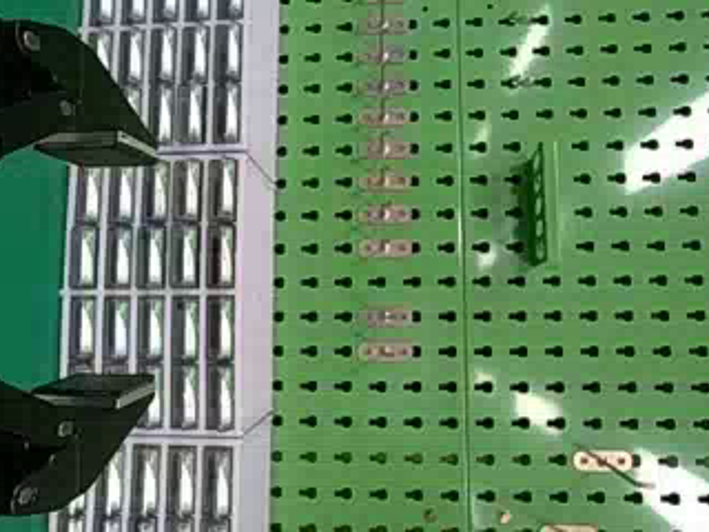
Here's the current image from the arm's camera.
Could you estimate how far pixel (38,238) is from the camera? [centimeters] roughly 54.0 cm
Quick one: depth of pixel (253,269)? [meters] roughly 0.608 m
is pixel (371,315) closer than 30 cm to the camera no
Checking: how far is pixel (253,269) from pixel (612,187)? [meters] roughly 0.523 m
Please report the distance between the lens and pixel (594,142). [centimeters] roughly 69.7 cm
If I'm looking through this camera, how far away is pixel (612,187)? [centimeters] roughly 68.8 cm
